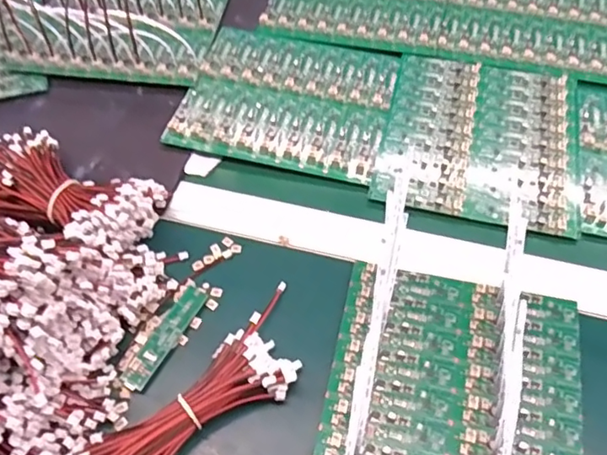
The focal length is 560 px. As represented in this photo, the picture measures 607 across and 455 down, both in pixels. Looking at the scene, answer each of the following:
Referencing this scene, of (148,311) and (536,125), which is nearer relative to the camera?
(148,311)

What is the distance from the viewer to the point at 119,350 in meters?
0.405

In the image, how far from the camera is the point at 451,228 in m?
0.467

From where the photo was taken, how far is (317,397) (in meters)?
0.390

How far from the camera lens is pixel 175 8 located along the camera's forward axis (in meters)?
0.602

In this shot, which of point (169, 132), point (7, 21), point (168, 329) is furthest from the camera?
point (7, 21)

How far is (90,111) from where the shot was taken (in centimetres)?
54.0

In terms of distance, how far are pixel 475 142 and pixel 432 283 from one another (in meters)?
0.155

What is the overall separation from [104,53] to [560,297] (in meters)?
0.481

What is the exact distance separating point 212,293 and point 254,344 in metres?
0.067

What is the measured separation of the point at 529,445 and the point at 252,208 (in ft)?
0.902

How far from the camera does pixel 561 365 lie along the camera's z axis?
0.389 metres

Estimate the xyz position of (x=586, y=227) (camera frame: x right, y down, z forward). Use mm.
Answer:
(231, 0, 459)

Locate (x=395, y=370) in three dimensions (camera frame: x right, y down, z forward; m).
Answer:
(0.065, 0.100, 0.393)

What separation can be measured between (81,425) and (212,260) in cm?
15.2

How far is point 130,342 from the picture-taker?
41.1cm

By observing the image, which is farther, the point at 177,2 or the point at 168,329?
the point at 177,2

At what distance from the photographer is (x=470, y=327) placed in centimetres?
40.7

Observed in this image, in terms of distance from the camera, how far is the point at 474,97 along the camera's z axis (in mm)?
542

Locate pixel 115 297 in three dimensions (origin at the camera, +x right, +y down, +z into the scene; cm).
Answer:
(-13.4, 5.0, 40.0)

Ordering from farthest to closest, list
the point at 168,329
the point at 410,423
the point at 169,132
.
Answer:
the point at 169,132 > the point at 168,329 > the point at 410,423

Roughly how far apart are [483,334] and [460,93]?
25.3 cm

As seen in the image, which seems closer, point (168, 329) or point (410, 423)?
point (410, 423)
